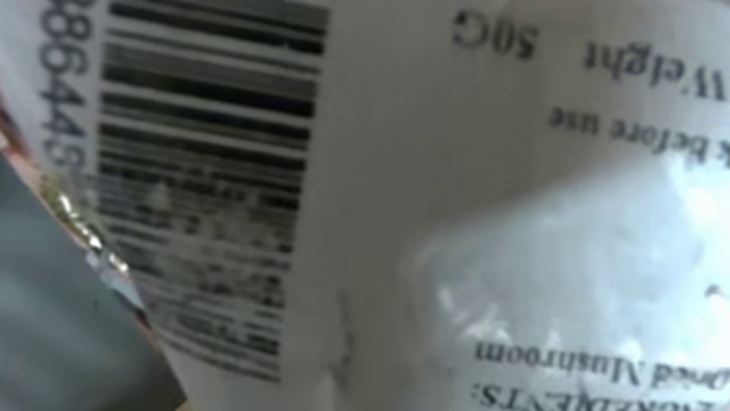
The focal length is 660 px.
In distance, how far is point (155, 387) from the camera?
0.397 feet

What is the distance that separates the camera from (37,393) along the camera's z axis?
0.125 m

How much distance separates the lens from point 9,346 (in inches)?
4.77

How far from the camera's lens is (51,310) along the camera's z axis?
0.381ft

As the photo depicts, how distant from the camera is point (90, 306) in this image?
0.114 metres
